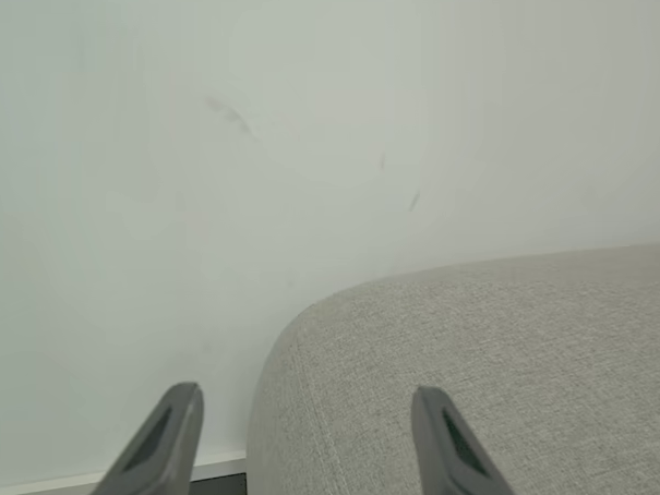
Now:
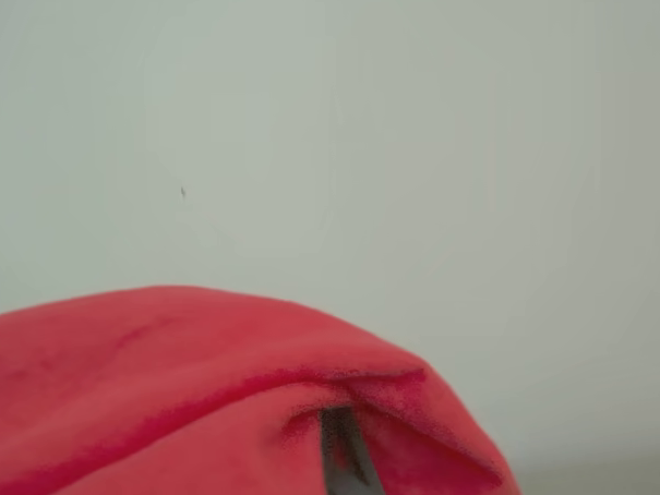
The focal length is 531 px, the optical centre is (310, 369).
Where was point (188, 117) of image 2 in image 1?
out of view
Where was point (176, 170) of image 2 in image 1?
out of view
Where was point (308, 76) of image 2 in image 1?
out of view
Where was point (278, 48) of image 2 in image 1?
out of view
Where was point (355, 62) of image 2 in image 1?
out of view
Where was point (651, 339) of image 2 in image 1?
out of view
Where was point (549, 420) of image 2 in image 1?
[616, 209]
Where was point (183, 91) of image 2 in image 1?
out of view
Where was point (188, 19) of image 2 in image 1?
out of view
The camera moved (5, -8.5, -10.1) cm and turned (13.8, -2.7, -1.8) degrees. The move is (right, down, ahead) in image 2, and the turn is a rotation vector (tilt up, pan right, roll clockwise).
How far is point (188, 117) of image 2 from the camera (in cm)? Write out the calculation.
Match in image 1: out of view, so can't triangulate
Depth by eye ~ 48.0 cm
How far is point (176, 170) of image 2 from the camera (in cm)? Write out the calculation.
Match in image 1: out of view, so can't triangulate
Depth by eye ~ 49.4 cm
